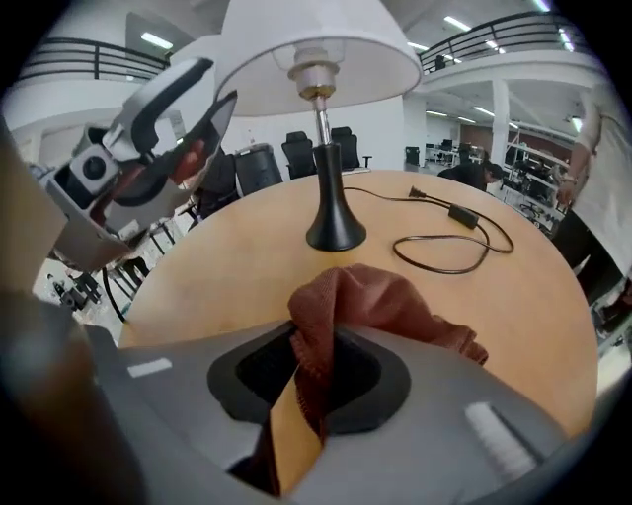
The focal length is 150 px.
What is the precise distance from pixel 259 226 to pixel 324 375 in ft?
0.956

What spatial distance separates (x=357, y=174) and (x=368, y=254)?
1.680 ft

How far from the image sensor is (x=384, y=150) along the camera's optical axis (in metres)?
2.310

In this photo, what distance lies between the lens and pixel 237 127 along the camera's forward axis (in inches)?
72.43

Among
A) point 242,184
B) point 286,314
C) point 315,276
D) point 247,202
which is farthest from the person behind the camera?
point 242,184

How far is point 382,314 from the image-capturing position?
109mm

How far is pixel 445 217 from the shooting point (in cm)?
22.1

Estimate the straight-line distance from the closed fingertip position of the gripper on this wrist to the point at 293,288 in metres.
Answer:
0.057

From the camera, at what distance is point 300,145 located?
204.8 centimetres

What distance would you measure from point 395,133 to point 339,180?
3.196 meters

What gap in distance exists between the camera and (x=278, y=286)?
16.7 centimetres

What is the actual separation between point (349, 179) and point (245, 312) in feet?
1.736

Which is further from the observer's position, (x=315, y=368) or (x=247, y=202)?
(x=247, y=202)

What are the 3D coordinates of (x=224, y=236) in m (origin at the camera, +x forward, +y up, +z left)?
(0.306, 0.027, 0.203)

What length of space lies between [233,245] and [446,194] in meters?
0.520

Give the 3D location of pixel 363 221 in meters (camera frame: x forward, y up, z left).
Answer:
(0.250, 0.046, -0.086)

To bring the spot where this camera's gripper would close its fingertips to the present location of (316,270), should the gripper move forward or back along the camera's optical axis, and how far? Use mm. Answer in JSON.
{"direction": "forward", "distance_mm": 70}

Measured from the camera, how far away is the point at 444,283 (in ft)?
0.415

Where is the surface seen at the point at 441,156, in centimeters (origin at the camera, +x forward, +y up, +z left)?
(361.9, 309.4, -429.1)

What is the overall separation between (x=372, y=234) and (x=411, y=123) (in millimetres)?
5260

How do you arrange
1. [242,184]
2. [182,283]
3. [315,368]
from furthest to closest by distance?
[242,184] → [182,283] → [315,368]

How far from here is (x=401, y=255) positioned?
0.529ft

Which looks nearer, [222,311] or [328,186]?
[222,311]

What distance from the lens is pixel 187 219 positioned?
189.7cm

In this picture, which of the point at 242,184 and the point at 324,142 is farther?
the point at 242,184

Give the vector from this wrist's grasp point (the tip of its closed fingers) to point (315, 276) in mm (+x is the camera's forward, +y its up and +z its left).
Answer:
(63, 20, -8)

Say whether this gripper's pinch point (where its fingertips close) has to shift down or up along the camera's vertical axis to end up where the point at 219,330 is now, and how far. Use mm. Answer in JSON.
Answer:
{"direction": "down", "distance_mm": 34}
